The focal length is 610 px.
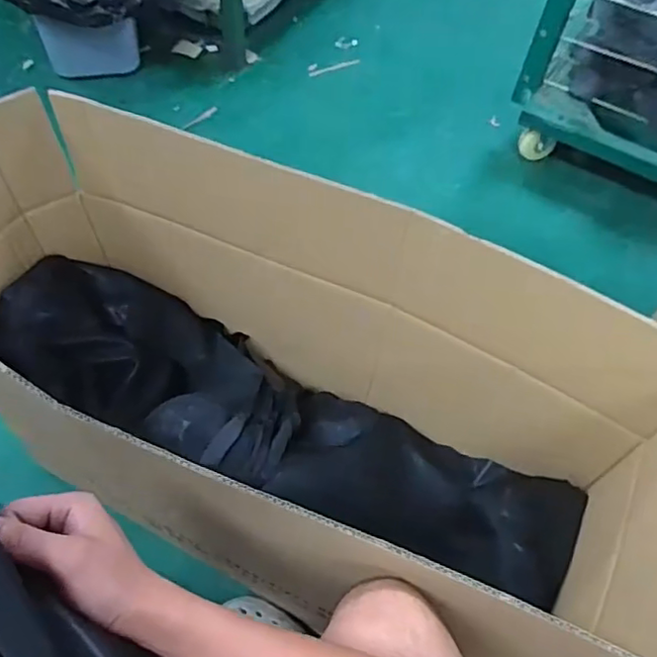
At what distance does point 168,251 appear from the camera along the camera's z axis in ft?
2.973

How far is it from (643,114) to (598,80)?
4.99 inches

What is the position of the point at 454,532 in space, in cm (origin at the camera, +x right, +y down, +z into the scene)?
(17.5, 28.7, 83.1)

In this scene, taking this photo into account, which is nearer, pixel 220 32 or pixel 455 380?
pixel 455 380

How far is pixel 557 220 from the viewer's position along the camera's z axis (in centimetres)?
143.4

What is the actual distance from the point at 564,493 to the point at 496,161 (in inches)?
37.70

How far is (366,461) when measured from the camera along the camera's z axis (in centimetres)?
80.7

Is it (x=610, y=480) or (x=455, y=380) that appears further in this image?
(x=455, y=380)

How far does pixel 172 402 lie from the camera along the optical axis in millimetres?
779

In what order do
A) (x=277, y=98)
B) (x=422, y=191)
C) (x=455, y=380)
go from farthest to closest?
(x=277, y=98)
(x=422, y=191)
(x=455, y=380)

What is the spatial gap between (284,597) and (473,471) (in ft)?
1.102

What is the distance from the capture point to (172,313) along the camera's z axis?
3.136 feet

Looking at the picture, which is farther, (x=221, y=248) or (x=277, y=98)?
(x=277, y=98)

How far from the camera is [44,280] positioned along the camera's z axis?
836 mm

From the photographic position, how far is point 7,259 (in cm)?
81.6

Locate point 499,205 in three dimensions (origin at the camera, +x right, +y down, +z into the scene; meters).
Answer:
(0.385, -0.270, 1.440)

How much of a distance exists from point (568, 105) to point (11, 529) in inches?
56.04

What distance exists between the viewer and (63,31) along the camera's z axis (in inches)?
56.00

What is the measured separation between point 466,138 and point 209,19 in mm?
684

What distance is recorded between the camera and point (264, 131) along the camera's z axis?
1.475 meters

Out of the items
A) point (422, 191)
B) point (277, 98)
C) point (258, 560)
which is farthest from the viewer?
point (277, 98)

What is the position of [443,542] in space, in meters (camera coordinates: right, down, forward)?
(0.159, 0.299, 0.822)

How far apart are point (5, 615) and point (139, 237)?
0.648 metres
